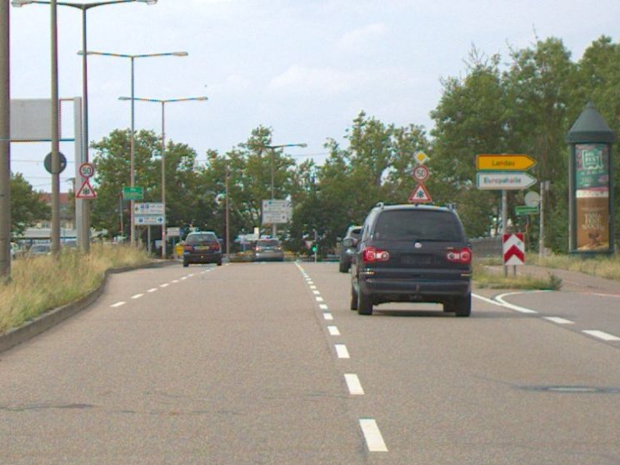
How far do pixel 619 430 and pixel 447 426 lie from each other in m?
1.23

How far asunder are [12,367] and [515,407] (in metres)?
6.56

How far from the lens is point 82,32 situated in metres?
75.2

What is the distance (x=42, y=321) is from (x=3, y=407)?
1194 centimetres

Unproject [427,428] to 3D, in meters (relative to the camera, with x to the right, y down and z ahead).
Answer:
(0.84, 1.39, 20.46)

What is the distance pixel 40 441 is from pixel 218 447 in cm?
120

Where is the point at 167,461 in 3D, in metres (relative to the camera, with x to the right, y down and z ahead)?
(-0.87, 1.38, 17.39)

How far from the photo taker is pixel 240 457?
1776cm

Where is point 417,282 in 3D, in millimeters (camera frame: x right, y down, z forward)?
(1607, 757, 43057)

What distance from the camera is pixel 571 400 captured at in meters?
24.1

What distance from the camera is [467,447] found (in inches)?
743

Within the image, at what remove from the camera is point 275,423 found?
68.2ft

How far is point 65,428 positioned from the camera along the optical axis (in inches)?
783

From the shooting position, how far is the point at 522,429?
20.7 metres

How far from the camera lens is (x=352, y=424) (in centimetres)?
2088

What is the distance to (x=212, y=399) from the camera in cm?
2310
